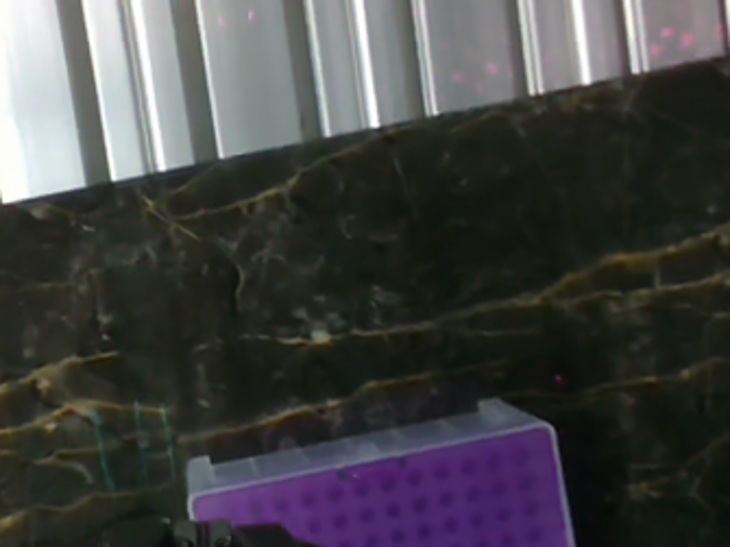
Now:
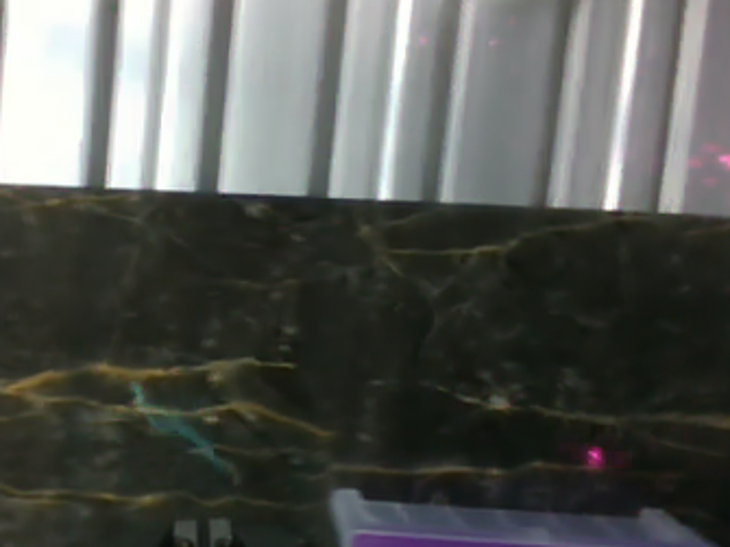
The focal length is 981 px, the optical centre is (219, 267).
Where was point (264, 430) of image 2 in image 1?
[105, 422]
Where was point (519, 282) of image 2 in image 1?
[309, 217]
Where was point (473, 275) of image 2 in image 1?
[264, 222]
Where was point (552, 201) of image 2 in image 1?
[322, 135]
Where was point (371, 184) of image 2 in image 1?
[147, 161]
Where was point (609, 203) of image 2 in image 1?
[373, 122]
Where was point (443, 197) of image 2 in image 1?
[218, 155]
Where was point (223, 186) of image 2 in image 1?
[5, 198]
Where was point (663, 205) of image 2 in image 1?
[427, 112]
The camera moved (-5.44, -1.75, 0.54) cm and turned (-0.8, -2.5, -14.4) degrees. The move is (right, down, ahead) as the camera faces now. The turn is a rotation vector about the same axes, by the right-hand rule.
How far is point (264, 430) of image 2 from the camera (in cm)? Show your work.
In image 1: (105, 422)
Lens distortion: small
With the camera's turn undone = (105, 422) rotated by (0.8, 2.5, 14.4) degrees = (115, 380)
Shift in x = 115 − 264 = -149 px
Pixels from centre = 115 − 219 = -104 px
Depth = (focal length × move right − pixels from centre × move ahead) / shift = (981 × (-5.44) − (-104) × 0.54) / (-149) = (-5336.64 − (-56.16)) / (-149) = -5280.48 / (-149) = 35.4 cm
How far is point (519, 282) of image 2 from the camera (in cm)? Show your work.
In image 1: (309, 217)
Lens distortion: small
With the camera's turn undone = (309, 217) rotated by (0.8, 2.5, 14.4) degrees = (363, 233)
Shift in x = 363 − 519 = -156 px
Pixels from centre = 363 − 219 = 144 px
Depth = (focal length × move right − pixels from centre × move ahead) / shift = (981 × (-5.44) − 144 × 0.54) / (-156) = (-5336.64 − 77.76) / (-156) = -5414.4 / (-156) = 34.7 cm
